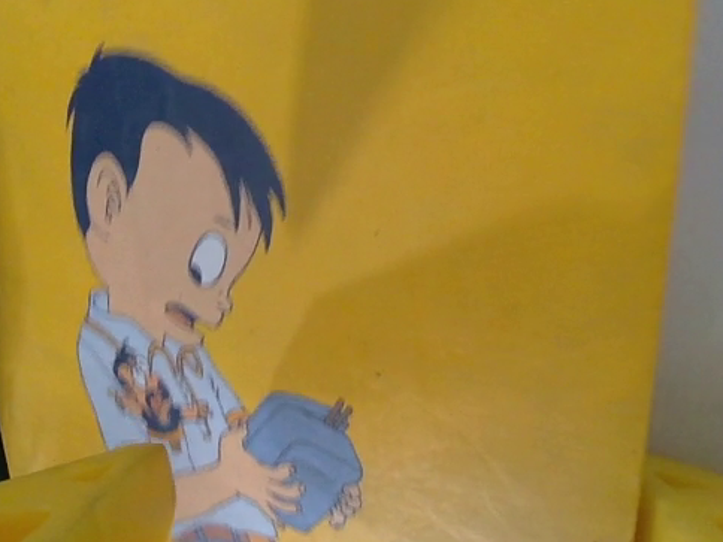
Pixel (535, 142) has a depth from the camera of 6.7 centimetres.
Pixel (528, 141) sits 6.8 centimetres from the camera.
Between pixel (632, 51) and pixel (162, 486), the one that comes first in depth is pixel (632, 51).
